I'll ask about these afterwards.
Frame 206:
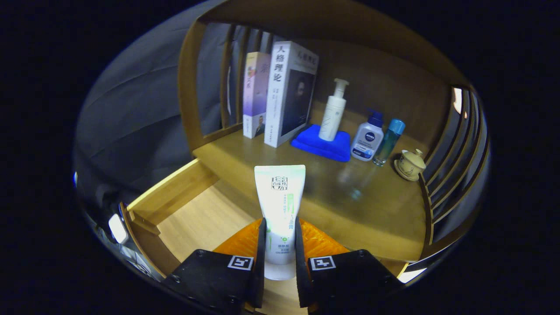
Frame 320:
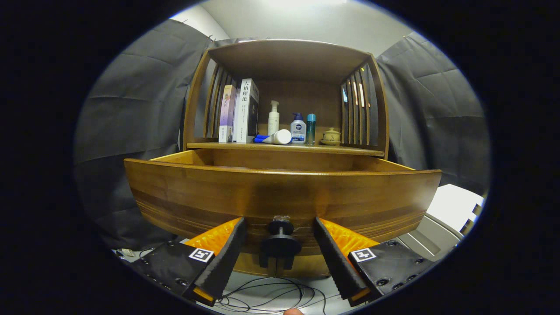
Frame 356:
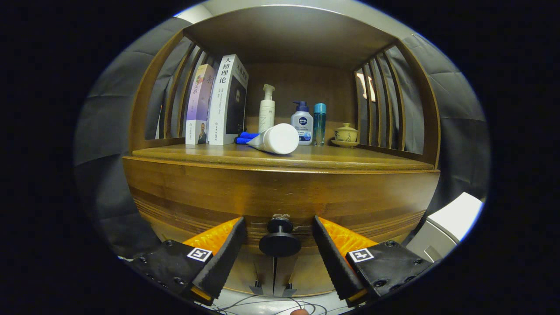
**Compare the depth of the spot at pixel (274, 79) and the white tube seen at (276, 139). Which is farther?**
Probably the spot at pixel (274, 79).

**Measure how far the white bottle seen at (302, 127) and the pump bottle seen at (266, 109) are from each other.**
Just about 4.4 inches.

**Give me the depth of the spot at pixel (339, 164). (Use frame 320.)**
Close to 16.7 inches.

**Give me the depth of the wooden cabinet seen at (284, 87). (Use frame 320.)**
I'd estimate 23.8 inches.

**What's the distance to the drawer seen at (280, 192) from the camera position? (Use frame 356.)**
Maybe 5.2 inches.

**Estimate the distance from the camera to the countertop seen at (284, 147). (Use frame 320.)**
It's roughly 12.5 inches from the lens.

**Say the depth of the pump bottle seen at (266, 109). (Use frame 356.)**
Somewhere near 14.2 inches.

